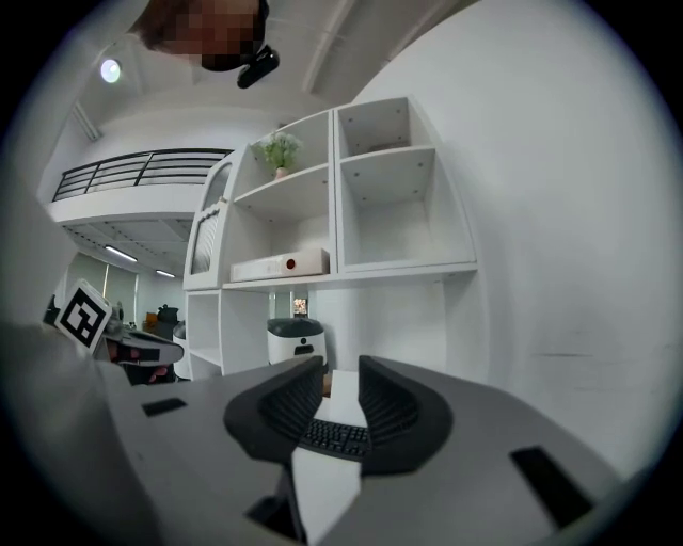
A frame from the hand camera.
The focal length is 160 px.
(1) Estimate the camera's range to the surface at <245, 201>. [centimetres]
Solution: 50.9 centimetres
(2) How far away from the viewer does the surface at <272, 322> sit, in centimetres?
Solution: 132.3 centimetres
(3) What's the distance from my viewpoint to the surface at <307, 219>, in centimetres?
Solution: 67.0 centimetres
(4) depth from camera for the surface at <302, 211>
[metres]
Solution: 0.616 metres
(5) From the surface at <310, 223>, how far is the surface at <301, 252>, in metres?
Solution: 0.347 metres
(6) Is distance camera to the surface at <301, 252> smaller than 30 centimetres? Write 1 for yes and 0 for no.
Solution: 0
